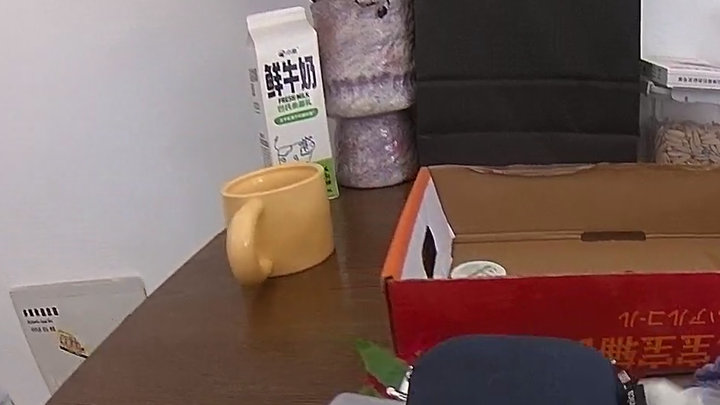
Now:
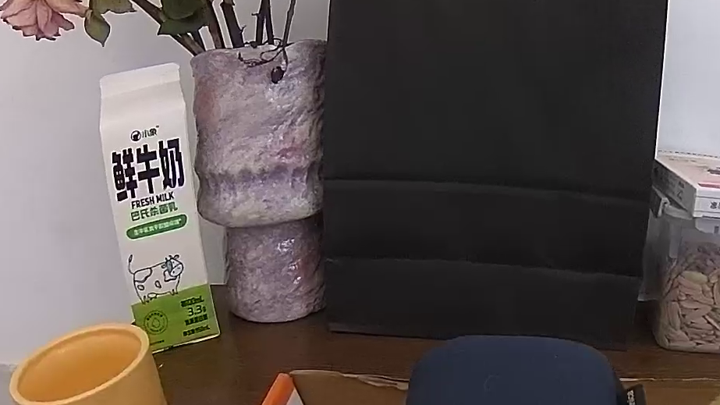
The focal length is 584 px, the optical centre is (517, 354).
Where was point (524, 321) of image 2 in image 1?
hidden
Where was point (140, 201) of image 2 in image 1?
[284, 98]
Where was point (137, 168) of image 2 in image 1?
[283, 75]
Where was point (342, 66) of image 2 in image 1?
[425, 6]
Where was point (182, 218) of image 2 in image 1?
[315, 111]
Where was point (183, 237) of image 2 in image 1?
[315, 124]
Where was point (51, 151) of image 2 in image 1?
[167, 87]
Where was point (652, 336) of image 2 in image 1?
hidden
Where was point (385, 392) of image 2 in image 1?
[485, 176]
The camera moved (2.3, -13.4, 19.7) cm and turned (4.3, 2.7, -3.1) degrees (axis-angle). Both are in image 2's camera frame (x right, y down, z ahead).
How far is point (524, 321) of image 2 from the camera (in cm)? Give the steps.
In image 1: hidden, so can't triangulate
Estimated depth ≈ 46.8 cm
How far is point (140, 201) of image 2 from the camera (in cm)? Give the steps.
In image 1: (284, 98)
Lens distortion: too large to triangulate
Estimated depth ≈ 36.8 cm
